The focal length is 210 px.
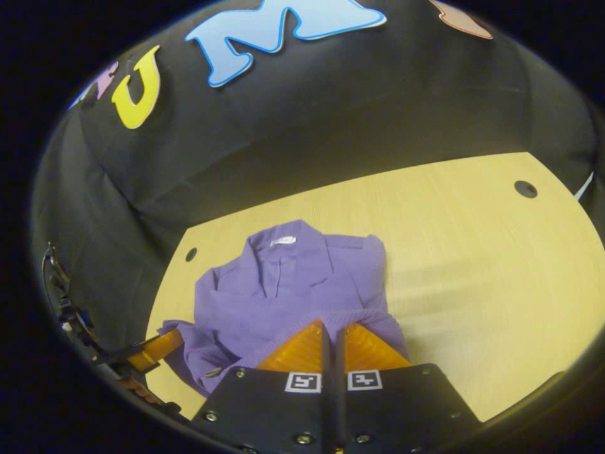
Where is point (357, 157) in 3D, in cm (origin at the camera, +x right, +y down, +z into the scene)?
(12.0, -18.0, 42.0)

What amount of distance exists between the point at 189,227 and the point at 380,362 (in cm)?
85.4

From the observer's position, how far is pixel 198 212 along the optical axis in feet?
2.16

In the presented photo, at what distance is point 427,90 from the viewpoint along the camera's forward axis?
0.830 ft

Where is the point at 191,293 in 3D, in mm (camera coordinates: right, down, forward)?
(-302, 194, 455)

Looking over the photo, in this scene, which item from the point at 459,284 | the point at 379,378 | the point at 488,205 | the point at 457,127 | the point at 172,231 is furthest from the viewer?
the point at 172,231

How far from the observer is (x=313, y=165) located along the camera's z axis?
1.492 ft

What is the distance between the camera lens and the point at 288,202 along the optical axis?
1.712ft

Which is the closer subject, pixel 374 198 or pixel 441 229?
pixel 441 229

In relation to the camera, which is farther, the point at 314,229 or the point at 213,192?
the point at 213,192

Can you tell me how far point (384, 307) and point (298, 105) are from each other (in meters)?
0.43

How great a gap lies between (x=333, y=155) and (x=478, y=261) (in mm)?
375

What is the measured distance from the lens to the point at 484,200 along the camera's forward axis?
253 mm

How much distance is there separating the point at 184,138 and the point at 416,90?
568 millimetres

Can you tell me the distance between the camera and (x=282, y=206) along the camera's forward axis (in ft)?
1.71

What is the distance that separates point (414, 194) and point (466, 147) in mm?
216

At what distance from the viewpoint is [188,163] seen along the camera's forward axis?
1.631 ft

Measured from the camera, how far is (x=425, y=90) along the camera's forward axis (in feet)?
0.84

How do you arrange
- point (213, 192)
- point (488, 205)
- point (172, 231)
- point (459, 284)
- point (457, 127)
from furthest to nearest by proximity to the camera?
point (172, 231), point (213, 192), point (457, 127), point (488, 205), point (459, 284)

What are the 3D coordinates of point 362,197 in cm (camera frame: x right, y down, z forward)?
(12.5, -7.1, 41.2)

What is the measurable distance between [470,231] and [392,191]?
18.9 centimetres

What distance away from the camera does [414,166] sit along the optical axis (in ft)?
1.33

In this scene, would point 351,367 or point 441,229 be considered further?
point 441,229
